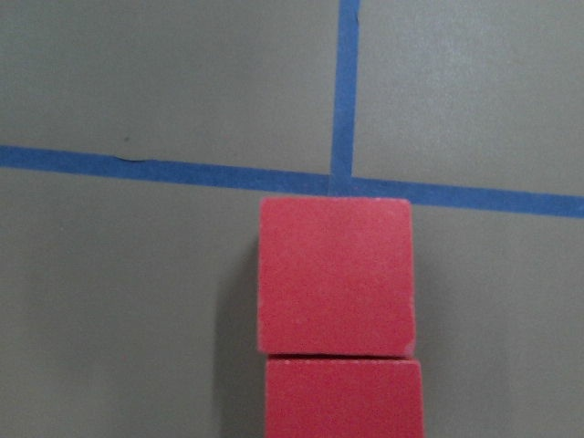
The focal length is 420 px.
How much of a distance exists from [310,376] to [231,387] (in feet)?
0.20

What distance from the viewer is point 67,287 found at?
19.4 cm

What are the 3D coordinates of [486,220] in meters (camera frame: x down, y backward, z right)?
(0.001, -0.196, 0.091)

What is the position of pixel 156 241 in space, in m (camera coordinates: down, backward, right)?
(0.011, -0.197, -0.063)

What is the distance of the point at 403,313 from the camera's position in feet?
0.46

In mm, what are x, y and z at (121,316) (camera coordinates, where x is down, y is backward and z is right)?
(45, -192, -78)

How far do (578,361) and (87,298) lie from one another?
0.732 feet

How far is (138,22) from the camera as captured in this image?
0.21 meters

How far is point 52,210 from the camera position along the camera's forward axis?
20.0 cm

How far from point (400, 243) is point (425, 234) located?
0.06 metres

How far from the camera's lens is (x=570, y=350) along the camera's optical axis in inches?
7.36

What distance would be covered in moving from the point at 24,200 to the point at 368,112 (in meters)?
0.17

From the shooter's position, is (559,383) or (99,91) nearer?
(559,383)

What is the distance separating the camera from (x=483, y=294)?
0.19m

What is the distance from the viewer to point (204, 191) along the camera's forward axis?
0.657 ft

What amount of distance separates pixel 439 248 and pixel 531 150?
2.60 inches

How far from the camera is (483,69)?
207 mm

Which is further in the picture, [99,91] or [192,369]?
[99,91]

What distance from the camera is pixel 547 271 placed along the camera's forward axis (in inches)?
7.58

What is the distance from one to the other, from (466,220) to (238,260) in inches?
4.25

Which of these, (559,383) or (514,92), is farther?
(514,92)
